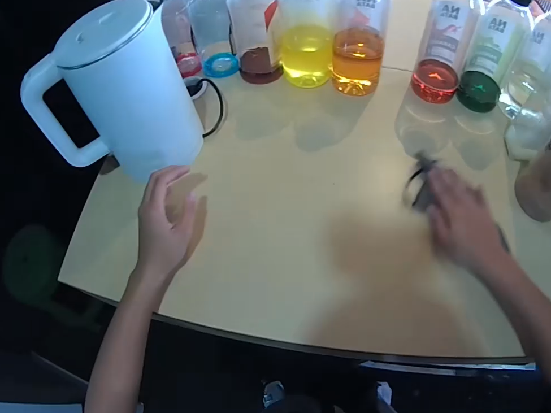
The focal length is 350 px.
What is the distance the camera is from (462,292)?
0.37m

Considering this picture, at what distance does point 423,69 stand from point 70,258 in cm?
65.1

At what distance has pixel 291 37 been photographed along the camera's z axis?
523 millimetres

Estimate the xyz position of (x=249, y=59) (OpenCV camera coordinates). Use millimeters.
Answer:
(-49, -251, 558)

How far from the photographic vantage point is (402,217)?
434 millimetres

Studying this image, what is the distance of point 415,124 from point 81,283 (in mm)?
560

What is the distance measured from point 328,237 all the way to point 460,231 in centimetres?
16.6

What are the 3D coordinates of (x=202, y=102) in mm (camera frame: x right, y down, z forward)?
(-131, -182, 585)

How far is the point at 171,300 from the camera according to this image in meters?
0.42

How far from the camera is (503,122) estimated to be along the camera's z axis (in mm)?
497

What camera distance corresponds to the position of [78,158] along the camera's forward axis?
427 mm

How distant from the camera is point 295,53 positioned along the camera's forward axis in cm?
54.8

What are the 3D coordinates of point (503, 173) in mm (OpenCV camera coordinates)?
(353, -50, 453)

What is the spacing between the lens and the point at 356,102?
0.54m

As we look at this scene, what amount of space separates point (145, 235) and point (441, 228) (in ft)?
1.20

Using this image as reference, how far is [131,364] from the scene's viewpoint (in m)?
0.34

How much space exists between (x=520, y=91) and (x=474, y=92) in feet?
0.29
